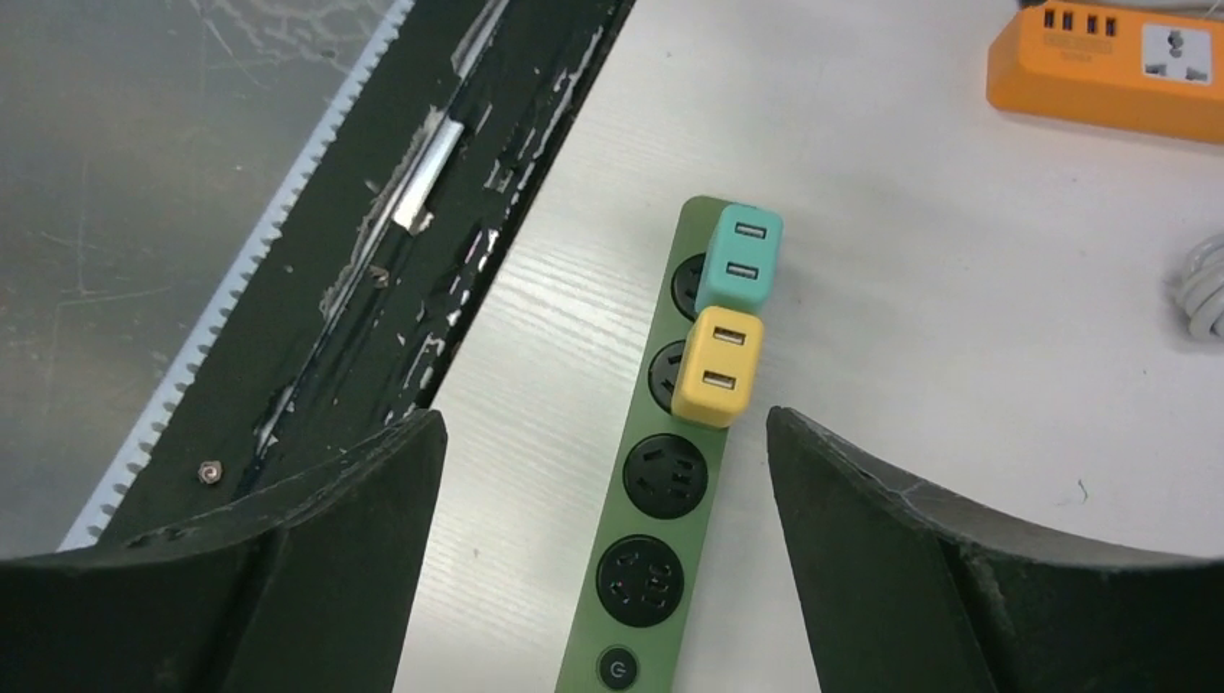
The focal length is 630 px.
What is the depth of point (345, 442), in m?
0.308
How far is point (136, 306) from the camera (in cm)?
32.9
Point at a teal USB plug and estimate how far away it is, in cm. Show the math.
Location: (745, 241)
Opposite edges: (730, 309), (753, 207)
Size in the image = √((753 - 730)² + (309 - 207)²) = 105 px
Physical size ≈ 4.3 cm
Depth = focal length × physical size / size in the image = 630 × 4.3 / 105 = 25.8 cm
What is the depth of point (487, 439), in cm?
30.8
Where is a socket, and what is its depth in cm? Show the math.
Location: (664, 462)
Opposite edges: (666, 435), (666, 519)
Size in the image = 519 - 435 = 84 px
Physical size ≈ 3.6 cm
Depth = focal length × physical size / size in the image = 630 × 3.6 / 84 = 27.0 cm
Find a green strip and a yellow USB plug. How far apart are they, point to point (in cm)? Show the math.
Green strip: pixel (596, 631), depth ≈ 25.6 cm
Yellow USB plug: pixel (720, 360), depth ≈ 23.6 cm
Offset in the image plane ≈ 12.2 cm
Depth offset = 25.6 - 23.6 = 2.0 cm
Distance = √(offset in the image plane² + depth offset²) = √(12.2² + 2.0²) = 12.4 cm
